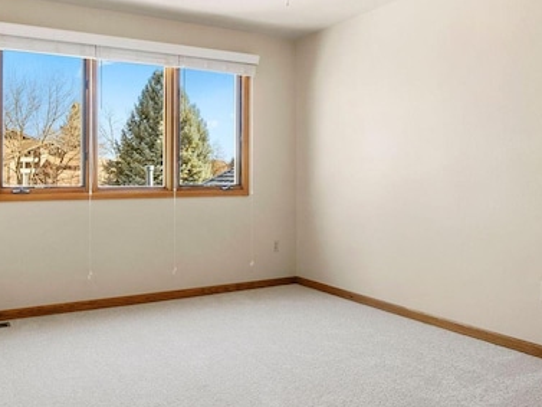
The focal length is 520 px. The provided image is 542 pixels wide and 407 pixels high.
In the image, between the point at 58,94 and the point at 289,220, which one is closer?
the point at 58,94

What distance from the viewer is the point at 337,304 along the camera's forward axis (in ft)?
14.3

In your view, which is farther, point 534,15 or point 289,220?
point 289,220

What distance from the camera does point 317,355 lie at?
10.2ft

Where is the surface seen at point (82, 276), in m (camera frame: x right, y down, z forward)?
(-1.49, 0.58, 3.98)

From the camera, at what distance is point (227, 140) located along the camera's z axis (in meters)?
4.83

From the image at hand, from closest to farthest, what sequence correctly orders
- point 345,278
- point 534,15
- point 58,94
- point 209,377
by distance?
point 209,377, point 534,15, point 58,94, point 345,278

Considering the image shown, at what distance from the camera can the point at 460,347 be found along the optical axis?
3362mm

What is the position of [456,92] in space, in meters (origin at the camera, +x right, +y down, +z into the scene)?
(1.24, -0.75, 3.69)

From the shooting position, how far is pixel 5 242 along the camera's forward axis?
3.66 meters

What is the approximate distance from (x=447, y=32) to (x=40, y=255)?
335cm

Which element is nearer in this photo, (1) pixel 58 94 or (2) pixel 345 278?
(1) pixel 58 94

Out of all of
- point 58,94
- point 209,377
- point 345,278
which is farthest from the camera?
point 345,278

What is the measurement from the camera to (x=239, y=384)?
262 centimetres

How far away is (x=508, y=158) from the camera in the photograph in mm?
3396

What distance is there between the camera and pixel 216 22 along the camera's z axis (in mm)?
4454

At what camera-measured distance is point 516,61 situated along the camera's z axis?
3323 mm

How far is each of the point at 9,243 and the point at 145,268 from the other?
1102mm

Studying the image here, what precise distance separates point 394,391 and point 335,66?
296 cm

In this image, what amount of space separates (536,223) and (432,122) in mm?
1010

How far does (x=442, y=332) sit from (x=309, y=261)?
1.60 meters

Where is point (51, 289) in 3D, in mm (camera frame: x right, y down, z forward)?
(-1694, 664, 3850)

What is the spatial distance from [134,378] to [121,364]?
0.24 meters
